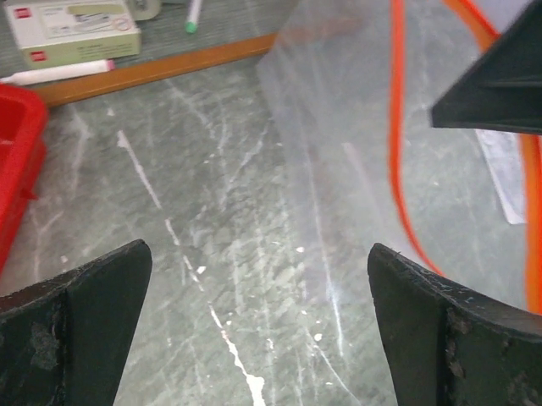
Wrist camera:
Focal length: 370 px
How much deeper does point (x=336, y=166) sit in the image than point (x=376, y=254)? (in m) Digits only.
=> 0.324
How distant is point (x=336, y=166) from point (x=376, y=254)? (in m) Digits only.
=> 0.333
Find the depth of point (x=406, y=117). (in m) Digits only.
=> 0.520
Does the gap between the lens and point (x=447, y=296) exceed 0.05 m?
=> Yes
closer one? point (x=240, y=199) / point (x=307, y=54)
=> point (x=240, y=199)
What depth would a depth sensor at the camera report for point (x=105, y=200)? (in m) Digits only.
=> 0.370
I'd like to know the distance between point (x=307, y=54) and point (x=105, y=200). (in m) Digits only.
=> 0.329
